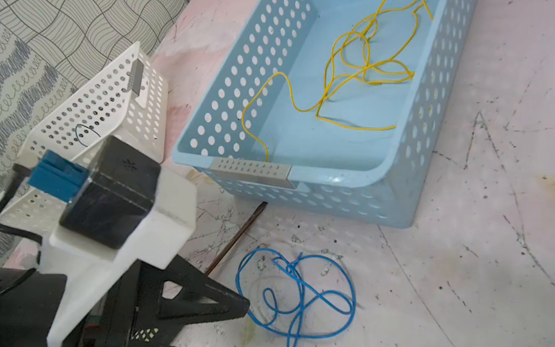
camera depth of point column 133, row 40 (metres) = 0.757
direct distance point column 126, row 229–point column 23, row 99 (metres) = 0.659
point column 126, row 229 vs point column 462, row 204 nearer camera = point column 126, row 229
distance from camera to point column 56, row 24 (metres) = 0.644
